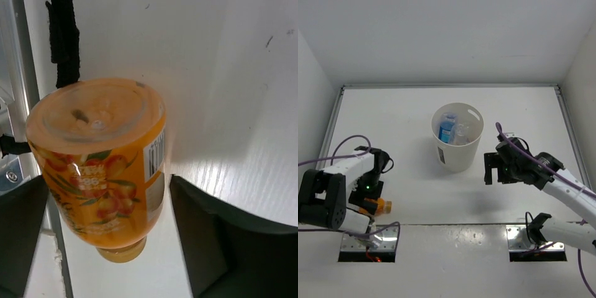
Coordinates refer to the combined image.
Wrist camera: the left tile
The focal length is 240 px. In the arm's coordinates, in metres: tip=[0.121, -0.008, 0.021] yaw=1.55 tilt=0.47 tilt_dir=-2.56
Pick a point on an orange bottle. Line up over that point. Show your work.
Orange bottle: pixel (105, 168)
Spot straight below the gripper: (108, 179)
Error right in the image ~ 0.014 m
Error up in the image ~ 0.036 m
Image right, in the arm's axes = (cos(yaw), sin(yaw)) = (cos(1.55), sin(1.55)) = (0.021, 1.000)
Image up, in the arm's axes = (-sin(yaw), cos(yaw)) = (-1.000, 0.021)
Move = error right * image right + error up * image up = 0.014 * (0.021, 1.000) + 0.036 * (-1.000, 0.021) = (-0.036, 0.015) m
New position = tip + move = (0.121, -0.008) + (-0.036, 0.015) = (0.085, 0.007) m
Distance to move = sqrt((-0.036)**2 + 0.015**2) = 0.039 m
Lined up before moving (within 0.02 m)? 0.039 >= 0.02, so no
